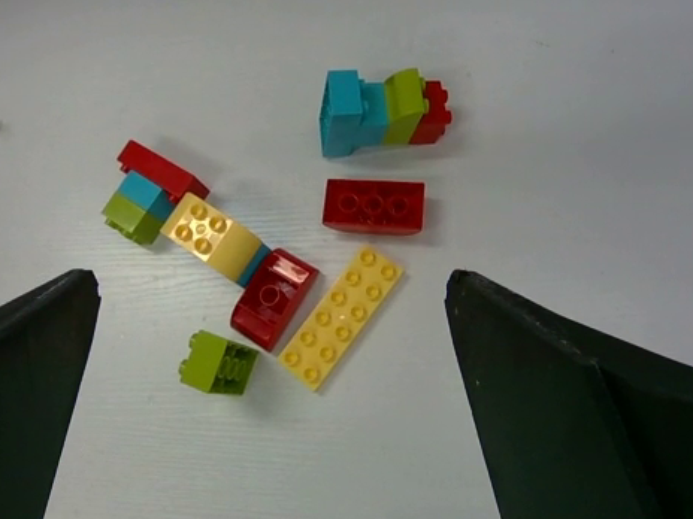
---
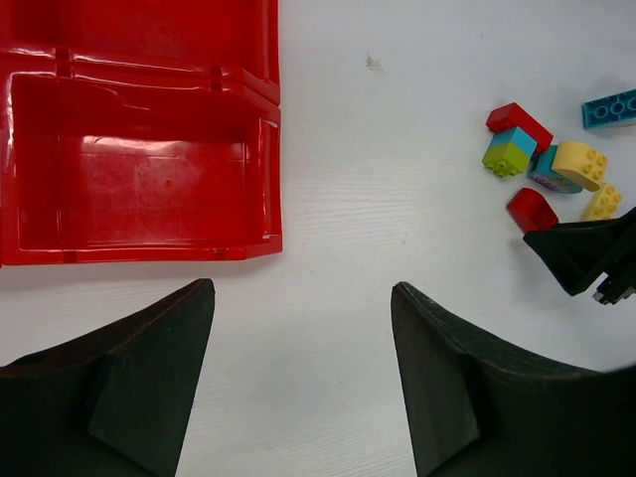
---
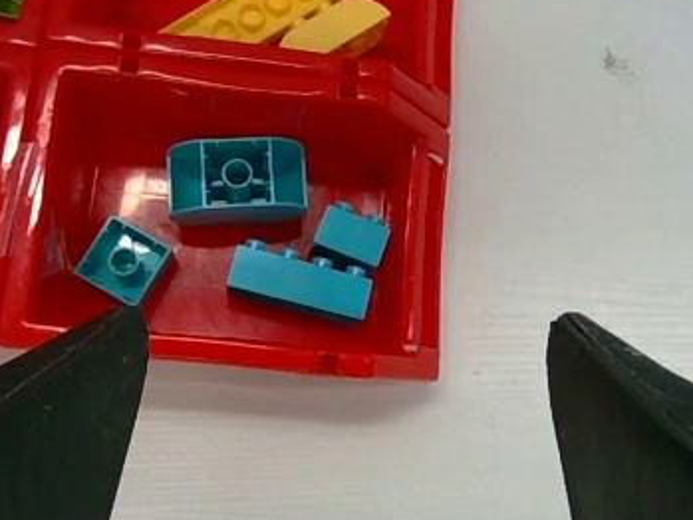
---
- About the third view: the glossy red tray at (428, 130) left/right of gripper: Right
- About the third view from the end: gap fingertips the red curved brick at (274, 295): 0.231 meters
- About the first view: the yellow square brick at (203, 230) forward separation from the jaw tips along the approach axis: 0.140 meters
